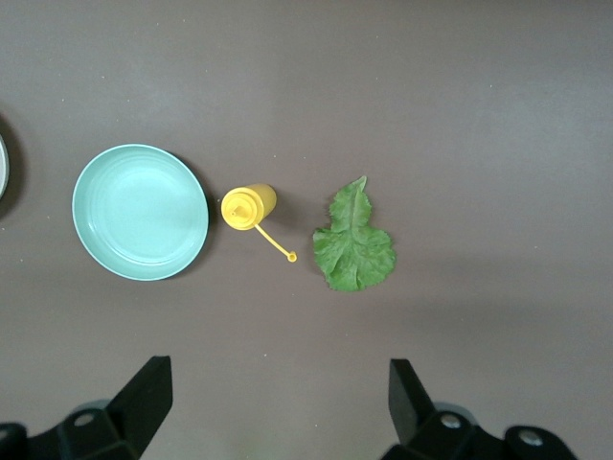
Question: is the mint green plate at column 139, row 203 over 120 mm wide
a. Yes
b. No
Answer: a

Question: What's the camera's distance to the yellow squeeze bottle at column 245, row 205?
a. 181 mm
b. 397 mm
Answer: b

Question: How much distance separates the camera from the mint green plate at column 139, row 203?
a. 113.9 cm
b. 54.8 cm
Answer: b

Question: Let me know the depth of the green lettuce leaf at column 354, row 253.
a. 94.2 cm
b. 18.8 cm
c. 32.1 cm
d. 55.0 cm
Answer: d

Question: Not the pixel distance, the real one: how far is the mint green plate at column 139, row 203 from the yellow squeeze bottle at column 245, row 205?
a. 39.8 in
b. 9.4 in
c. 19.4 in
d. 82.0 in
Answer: b

